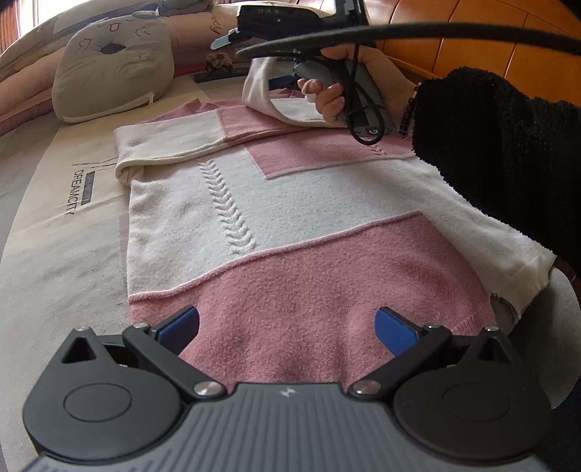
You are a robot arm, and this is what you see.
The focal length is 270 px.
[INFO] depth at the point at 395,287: 20.9cm.
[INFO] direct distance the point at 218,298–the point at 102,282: 10.7cm.
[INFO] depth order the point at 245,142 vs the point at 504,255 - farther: The point at 245,142.
